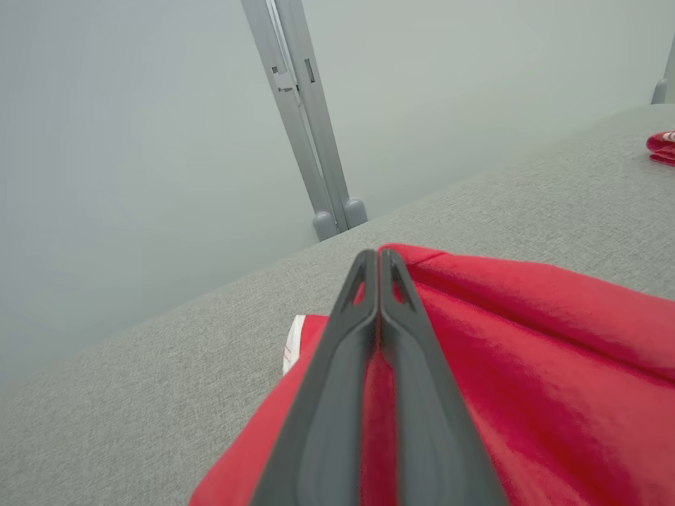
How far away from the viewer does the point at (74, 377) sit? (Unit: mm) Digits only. 307
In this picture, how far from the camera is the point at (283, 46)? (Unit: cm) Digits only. 50.5
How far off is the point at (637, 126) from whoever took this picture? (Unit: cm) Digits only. 41.6
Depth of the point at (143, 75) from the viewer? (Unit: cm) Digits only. 46.6
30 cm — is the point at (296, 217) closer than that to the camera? no
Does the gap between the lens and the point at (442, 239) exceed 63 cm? no
